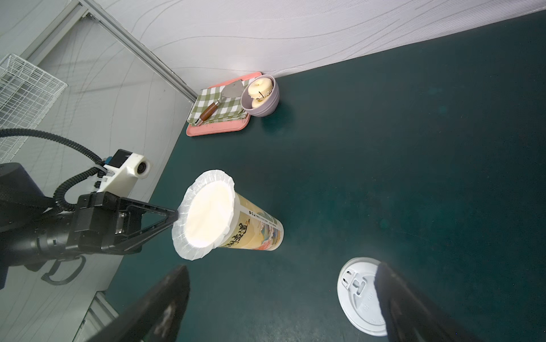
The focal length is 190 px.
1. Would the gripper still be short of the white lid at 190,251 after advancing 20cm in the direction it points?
Nope.
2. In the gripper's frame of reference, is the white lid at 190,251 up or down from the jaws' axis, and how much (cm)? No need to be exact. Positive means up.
-11
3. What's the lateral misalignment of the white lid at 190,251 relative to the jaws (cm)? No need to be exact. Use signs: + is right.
-11
